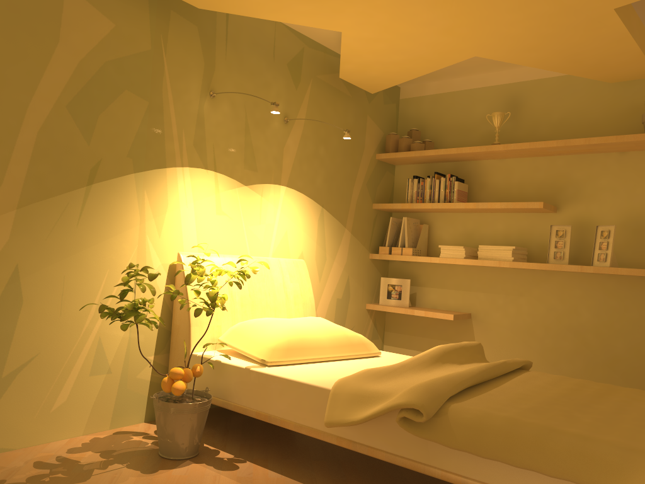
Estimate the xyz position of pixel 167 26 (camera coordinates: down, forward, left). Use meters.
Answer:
(-1.13, 2.92, 0.81)

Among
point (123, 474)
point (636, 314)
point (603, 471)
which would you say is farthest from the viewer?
point (636, 314)

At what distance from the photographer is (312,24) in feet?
9.79

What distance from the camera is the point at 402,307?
4348 millimetres

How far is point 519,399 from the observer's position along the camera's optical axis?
83.6 inches

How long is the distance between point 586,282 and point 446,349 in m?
1.50

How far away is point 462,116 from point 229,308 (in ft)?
8.04

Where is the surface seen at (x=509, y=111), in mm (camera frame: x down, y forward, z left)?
(-965, 4125, -1384)

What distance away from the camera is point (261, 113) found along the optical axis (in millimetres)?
3468

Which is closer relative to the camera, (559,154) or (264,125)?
(264,125)

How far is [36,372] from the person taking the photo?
245 centimetres

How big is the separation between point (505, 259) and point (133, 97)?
2561 millimetres

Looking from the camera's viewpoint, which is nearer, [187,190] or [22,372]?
[22,372]

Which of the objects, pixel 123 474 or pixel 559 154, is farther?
pixel 559 154

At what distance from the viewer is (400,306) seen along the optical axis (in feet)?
14.3

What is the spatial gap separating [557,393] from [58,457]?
209 cm

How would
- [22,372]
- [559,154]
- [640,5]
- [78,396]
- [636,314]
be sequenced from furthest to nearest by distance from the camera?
[559,154], [636,314], [640,5], [78,396], [22,372]

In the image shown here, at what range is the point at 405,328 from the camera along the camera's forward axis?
4.55 metres

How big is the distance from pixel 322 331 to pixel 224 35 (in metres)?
1.78

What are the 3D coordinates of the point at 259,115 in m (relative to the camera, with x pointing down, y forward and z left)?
(-0.79, 3.46, 0.39)

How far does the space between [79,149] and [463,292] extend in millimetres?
2884

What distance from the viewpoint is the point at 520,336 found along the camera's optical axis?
397cm

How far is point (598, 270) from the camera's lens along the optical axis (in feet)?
11.2
